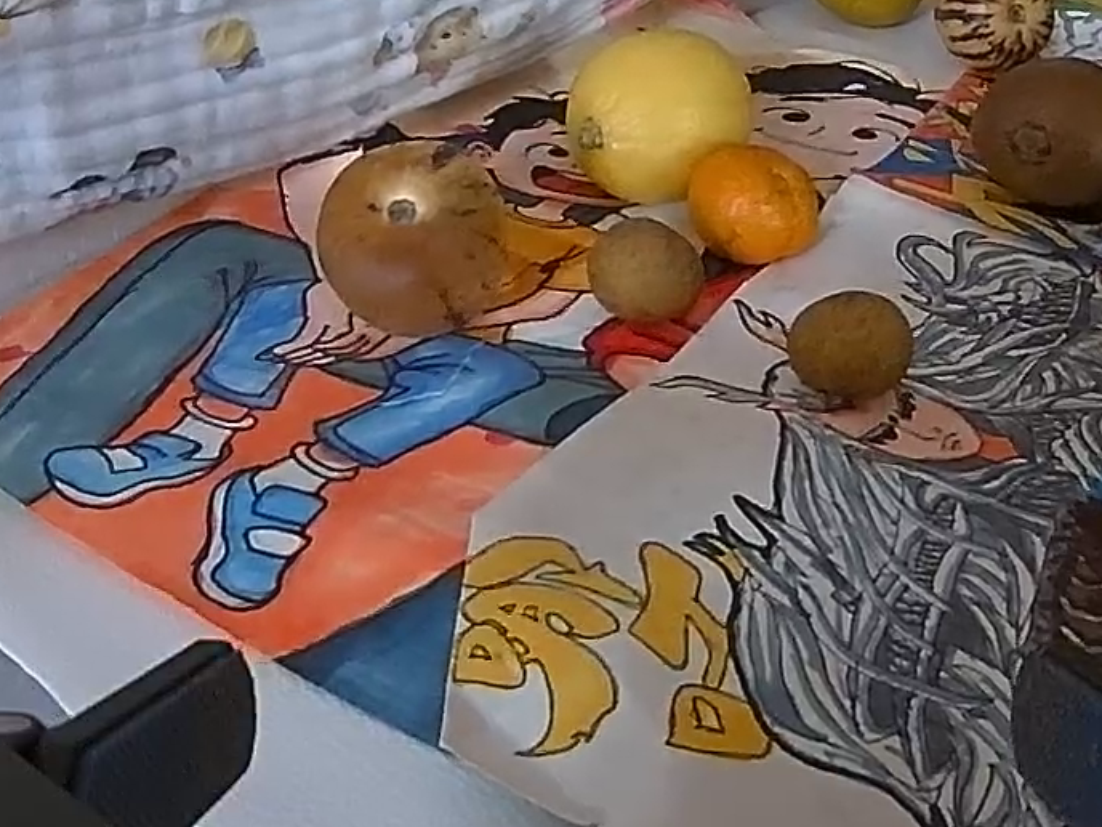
Shove the brown round fruit at (1054,130) toward the kiwi at (644,274): does it go left or right in this picture?
Answer: Left
Scanning the photo from top to bottom, which of the kiwi at (644,274) or the brown round fruit at (1054,130) would you reach last?
Answer: The kiwi
After turning the printed photo 180 degrees, which side of the kiwi at (644,274) is the brown round fruit at (1054,130) on, right or left?
Answer: Left
Suppose the robot's fingers can barely span the kiwi at (644,274). Would they span the brown round fruit at (1054,130)?
Answer: No
